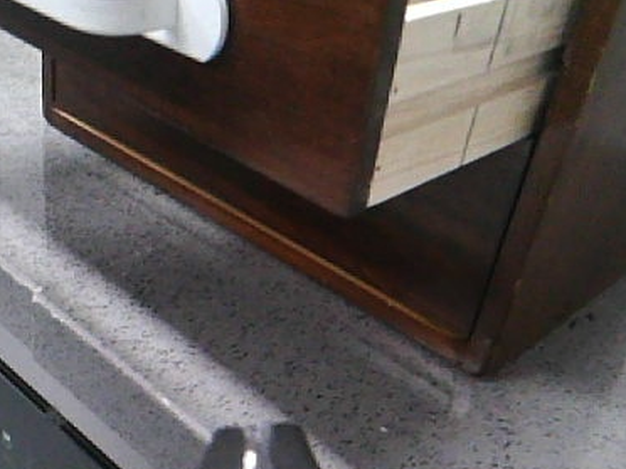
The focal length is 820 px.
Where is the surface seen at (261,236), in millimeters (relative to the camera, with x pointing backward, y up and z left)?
(-437, -1, 27)

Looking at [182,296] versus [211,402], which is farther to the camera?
[182,296]

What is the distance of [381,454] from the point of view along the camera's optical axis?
323mm

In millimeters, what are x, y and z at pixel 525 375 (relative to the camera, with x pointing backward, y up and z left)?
(-384, -65, -97)

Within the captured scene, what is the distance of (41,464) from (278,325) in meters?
0.190

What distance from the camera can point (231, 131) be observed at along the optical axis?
278 mm

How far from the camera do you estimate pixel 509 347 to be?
37.7 centimetres

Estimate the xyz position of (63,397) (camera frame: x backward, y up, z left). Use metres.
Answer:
(-0.413, -0.083, 0.128)

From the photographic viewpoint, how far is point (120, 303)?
1.274 ft

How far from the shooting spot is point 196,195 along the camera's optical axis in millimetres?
461

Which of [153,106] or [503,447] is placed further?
[503,447]

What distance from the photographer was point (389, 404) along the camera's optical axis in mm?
351

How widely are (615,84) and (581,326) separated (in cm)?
14.3

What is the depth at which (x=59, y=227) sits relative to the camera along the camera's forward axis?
0.437 m

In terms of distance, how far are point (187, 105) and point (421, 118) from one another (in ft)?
0.270

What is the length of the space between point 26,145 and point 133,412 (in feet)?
0.756

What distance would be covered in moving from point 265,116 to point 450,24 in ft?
0.205

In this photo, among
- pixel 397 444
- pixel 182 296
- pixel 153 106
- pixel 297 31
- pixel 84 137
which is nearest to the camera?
pixel 297 31

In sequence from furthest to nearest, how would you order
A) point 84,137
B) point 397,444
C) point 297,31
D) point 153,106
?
1. point 84,137
2. point 397,444
3. point 153,106
4. point 297,31

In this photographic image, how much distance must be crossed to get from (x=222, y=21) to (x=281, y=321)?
17.2cm

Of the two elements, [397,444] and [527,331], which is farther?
[527,331]

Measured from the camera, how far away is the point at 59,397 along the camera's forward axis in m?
0.416

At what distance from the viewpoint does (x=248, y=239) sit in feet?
1.463
